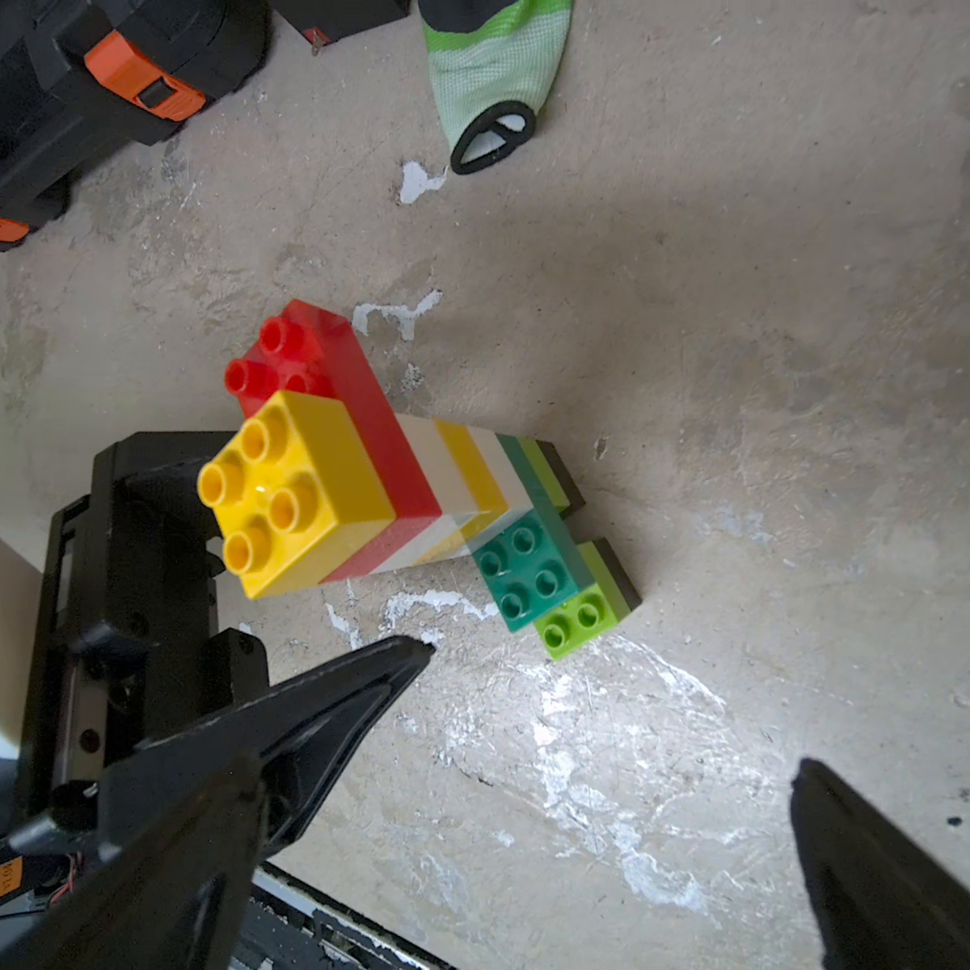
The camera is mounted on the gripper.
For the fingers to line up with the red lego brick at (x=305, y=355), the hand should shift 6 centimetres to the left.
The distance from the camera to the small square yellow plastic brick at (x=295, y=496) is 11 centimetres.
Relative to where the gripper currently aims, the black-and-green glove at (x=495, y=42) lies 1 centimetre to the left and 14 centimetres up.
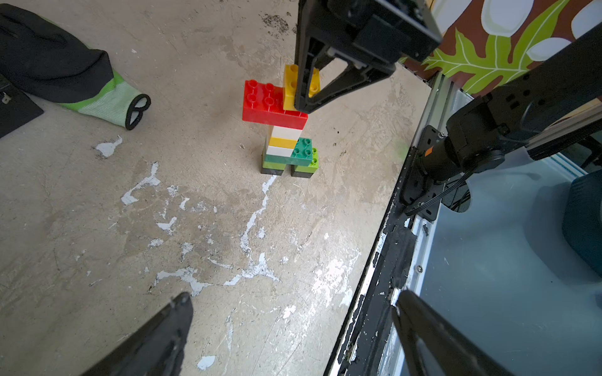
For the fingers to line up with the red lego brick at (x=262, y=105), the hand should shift 3 centimetres to the left.
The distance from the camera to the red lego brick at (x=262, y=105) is 20 centimetres.
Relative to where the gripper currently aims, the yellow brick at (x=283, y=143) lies 2 centimetres to the left and 2 centimetres up.
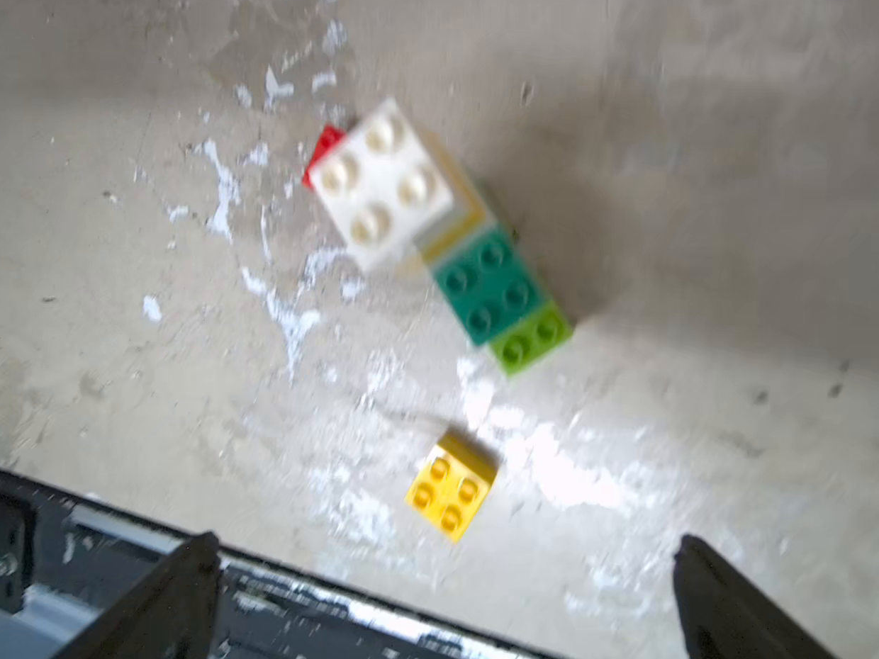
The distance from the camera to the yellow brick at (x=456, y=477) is 22 centimetres.
